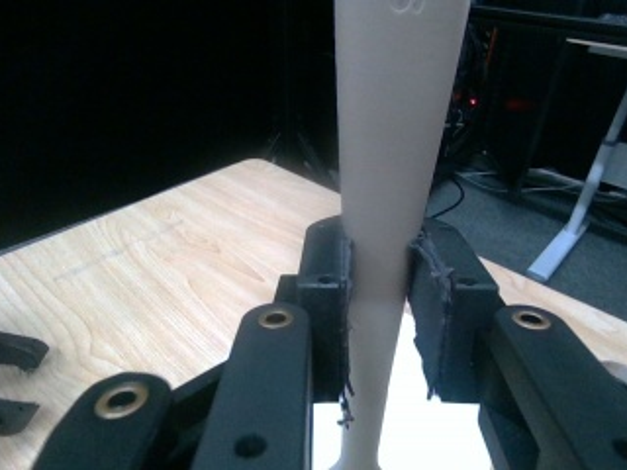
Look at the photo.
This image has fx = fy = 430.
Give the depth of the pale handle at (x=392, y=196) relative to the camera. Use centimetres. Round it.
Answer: I'd estimate 8 cm.
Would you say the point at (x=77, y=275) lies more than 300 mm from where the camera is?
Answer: yes
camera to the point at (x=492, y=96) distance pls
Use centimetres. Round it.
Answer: The depth is 190 cm.
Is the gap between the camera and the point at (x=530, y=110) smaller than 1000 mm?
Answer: no
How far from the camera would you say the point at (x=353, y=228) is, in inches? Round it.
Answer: Somewhere near 3 in.
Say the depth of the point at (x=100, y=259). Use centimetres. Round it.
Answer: The point at (x=100, y=259) sits about 47 cm away.
